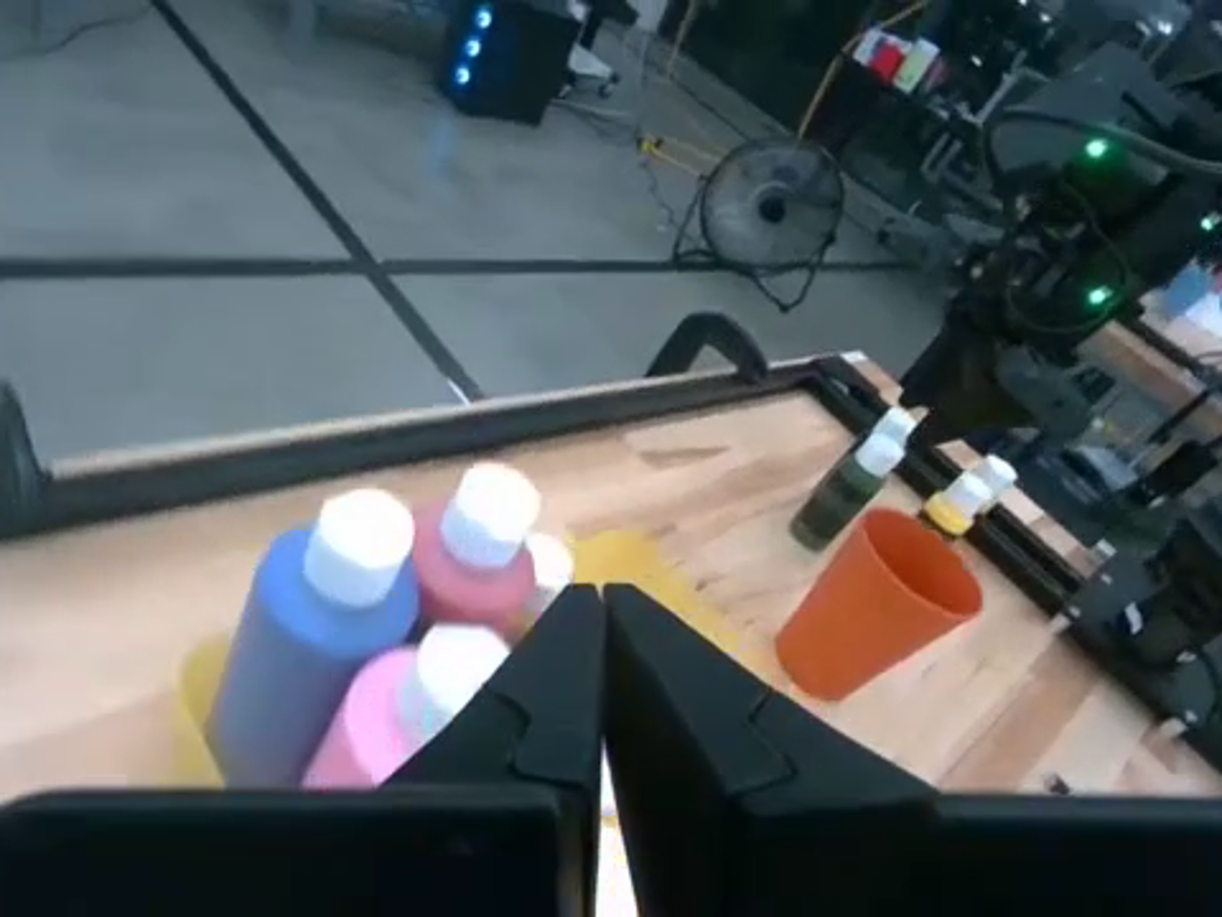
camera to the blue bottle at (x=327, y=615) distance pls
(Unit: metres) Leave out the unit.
0.236
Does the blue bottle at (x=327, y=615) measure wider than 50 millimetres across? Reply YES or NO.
NO
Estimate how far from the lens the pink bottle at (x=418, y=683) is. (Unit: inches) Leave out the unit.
8.2
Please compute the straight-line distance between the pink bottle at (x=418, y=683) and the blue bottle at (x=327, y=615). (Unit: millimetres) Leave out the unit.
43
